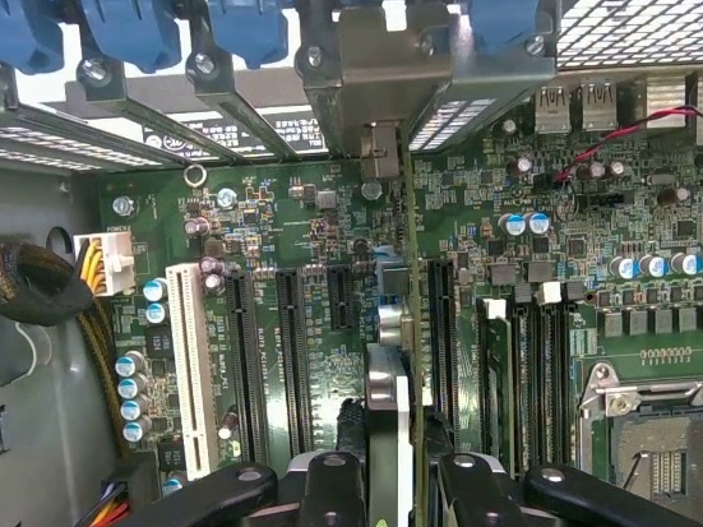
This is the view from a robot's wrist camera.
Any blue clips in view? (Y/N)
Y
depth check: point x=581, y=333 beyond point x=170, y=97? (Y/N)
Y
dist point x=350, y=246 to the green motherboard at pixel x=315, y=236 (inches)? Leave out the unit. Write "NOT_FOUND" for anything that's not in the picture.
0.6
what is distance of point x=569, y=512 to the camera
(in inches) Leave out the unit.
3.5
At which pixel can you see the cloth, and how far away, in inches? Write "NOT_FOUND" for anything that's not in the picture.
NOT_FOUND
